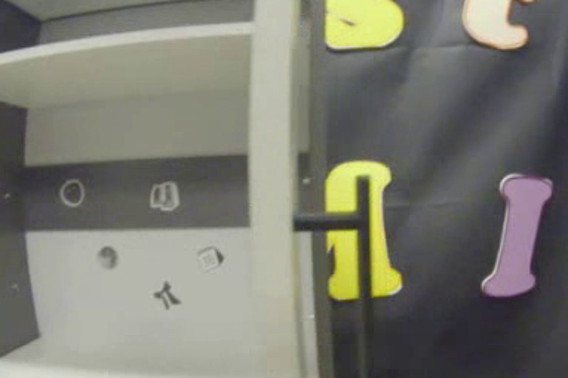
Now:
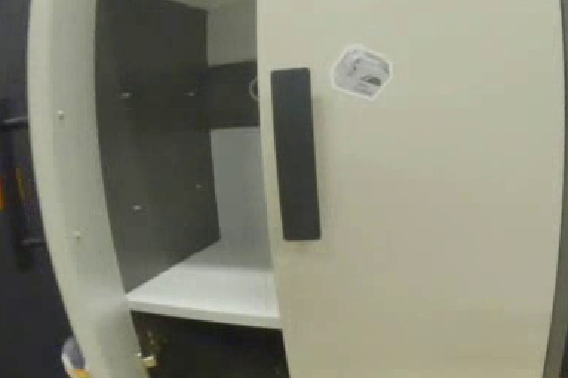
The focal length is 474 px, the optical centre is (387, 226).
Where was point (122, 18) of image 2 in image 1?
out of view
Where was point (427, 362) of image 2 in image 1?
out of view
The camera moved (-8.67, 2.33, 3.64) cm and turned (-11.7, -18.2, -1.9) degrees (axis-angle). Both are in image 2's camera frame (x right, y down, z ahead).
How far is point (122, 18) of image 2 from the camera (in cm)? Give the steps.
Same point in image 1: out of view, so can't triangulate
Estimated depth ≈ 46.7 cm
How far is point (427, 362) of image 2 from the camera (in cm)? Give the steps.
Same point in image 1: out of view, so can't triangulate
Estimated depth ≈ 43.0 cm
